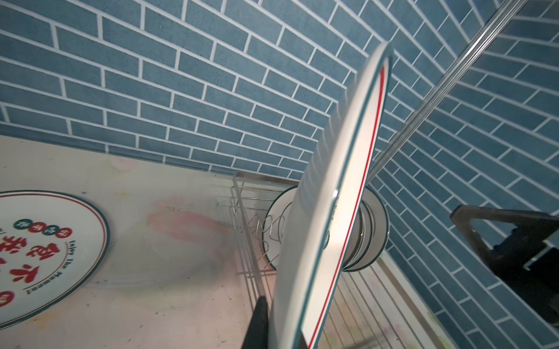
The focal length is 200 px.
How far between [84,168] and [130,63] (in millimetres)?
221

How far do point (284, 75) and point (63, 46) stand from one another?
1.379 ft

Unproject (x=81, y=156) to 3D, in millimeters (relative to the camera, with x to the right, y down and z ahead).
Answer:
(-410, -70, 421)

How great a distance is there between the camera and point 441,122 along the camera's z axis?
65.5 cm

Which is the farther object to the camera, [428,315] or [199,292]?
[428,315]

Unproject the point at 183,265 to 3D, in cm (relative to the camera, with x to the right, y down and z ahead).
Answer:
(-16.1, 12.7, 35.7)

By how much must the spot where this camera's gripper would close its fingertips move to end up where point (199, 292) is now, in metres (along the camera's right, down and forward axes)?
(-0.123, 0.112, 0.244)

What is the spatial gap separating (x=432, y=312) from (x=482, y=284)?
0.535ft

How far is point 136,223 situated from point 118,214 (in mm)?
38

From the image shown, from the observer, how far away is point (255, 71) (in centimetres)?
46.1

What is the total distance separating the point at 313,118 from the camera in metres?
0.594

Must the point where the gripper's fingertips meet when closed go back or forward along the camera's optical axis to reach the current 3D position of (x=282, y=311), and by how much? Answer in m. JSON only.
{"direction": "back", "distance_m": 0.030}

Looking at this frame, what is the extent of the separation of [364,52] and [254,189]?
456 millimetres

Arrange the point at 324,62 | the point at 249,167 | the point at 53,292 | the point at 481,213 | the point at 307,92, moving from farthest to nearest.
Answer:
the point at 249,167 → the point at 307,92 → the point at 324,62 → the point at 53,292 → the point at 481,213

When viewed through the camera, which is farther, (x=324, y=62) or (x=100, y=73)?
(x=324, y=62)

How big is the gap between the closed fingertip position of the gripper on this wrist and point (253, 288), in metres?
0.317

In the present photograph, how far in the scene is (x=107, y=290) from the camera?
0.286 meters

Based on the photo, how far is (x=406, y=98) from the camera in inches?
25.74

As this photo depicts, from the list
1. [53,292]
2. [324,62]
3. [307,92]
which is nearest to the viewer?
[53,292]

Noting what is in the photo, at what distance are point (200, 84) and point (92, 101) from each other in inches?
8.63

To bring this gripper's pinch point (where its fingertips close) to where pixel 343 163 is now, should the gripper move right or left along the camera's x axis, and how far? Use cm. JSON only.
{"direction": "right", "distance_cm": 2.3}

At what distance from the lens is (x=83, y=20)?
1.089 ft

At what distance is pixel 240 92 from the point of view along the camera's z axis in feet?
1.577

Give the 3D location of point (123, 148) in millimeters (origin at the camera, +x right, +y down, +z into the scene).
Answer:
(-371, -100, 488)

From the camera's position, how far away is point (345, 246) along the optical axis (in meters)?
0.187

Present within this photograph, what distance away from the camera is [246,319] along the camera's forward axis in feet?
1.116

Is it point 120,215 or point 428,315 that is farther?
point 428,315
